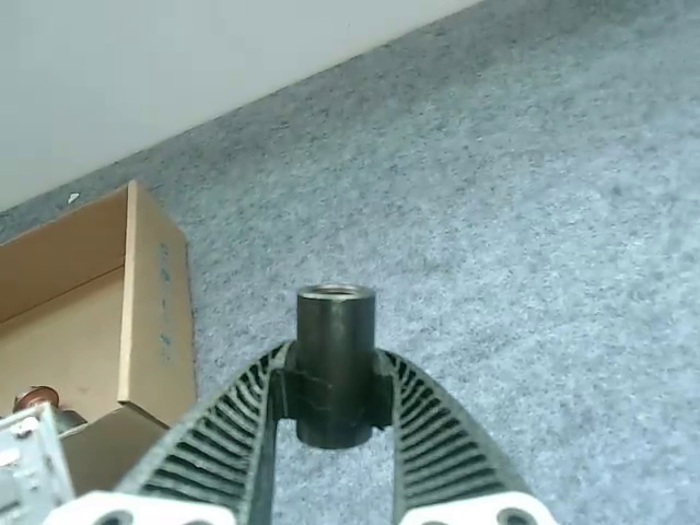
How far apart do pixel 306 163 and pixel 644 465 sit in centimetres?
25.9

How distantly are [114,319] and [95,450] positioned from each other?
0.113 metres

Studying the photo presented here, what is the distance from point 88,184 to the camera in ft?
1.386

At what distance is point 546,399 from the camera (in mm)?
188

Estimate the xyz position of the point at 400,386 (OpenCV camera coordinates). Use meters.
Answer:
(0.008, 0.027, 0.108)

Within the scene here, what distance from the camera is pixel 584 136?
0.274 metres

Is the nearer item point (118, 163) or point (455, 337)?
point (455, 337)

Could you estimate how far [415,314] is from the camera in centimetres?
23.2

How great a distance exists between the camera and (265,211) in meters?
0.320

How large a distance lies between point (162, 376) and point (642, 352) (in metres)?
0.197

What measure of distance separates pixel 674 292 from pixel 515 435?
3.48 inches

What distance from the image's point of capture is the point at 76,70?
380 millimetres

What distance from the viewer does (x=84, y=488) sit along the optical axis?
0.212 m

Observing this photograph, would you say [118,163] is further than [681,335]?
Yes

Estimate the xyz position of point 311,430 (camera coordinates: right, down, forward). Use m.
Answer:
(-0.012, 0.039, 0.114)

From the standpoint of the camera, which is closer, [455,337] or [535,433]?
[535,433]

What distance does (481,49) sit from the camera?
365 millimetres

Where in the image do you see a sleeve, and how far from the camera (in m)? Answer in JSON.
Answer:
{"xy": [335, 327], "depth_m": 0.109}
